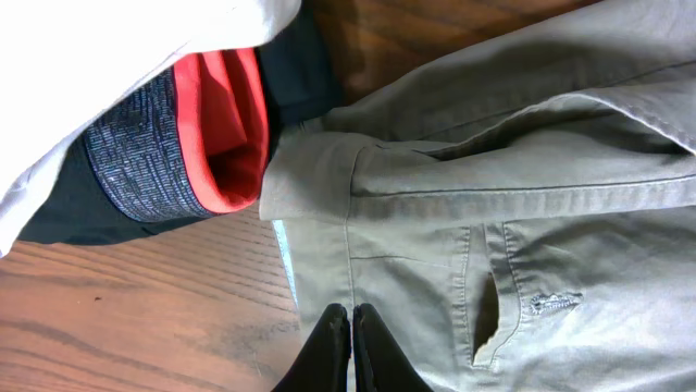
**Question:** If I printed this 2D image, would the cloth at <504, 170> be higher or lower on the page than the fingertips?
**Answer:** Higher

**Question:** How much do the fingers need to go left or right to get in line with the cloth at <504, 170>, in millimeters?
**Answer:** Right by 89 mm

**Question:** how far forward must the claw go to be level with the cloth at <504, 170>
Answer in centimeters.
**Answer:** 11.8 cm

